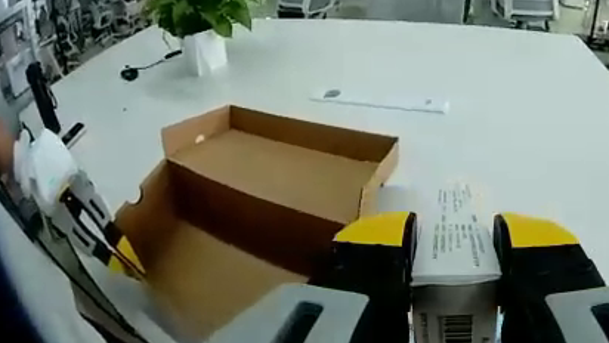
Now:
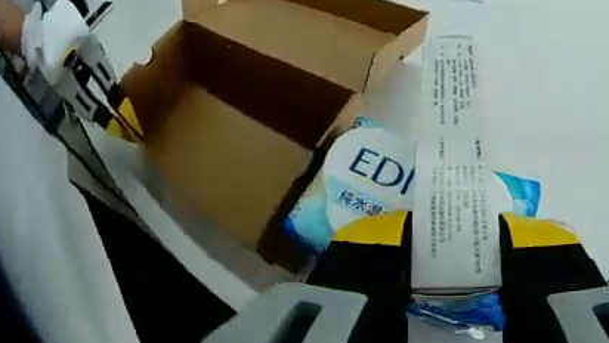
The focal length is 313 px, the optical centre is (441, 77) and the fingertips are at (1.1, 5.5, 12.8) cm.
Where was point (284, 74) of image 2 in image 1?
[278, 214]
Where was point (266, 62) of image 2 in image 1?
[259, 204]
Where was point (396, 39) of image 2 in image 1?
[376, 170]
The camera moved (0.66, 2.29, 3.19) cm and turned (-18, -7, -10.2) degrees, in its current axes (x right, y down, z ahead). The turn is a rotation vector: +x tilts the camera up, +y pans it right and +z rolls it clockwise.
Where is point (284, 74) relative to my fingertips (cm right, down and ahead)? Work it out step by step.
In image 1: (278, 214)
Lens distortion: too large to triangulate
Depth ≈ 27.8 cm
Right of the camera ≈ -15.3 cm
Down from the camera ≈ -0.3 cm
From the fingertips = (right, down, depth) - fingertips = (-15.3, -0.3, 27.8) - (1.1, 5.5, 12.8) = (-16.4, -5.8, 15.0) cm
Between the fingers? no
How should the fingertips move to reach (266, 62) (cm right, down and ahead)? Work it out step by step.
In image 1: (259, 204)
Lens distortion: too large to triangulate
Depth ≈ 27.8 cm
Right of the camera ≈ -17.5 cm
Down from the camera ≈ -1.4 cm
From the fingertips = (right, down, depth) - fingertips = (-17.5, -1.4, 27.8) - (1.1, 5.5, 12.8) = (-18.6, -6.9, 15.0) cm
Between the fingers? no
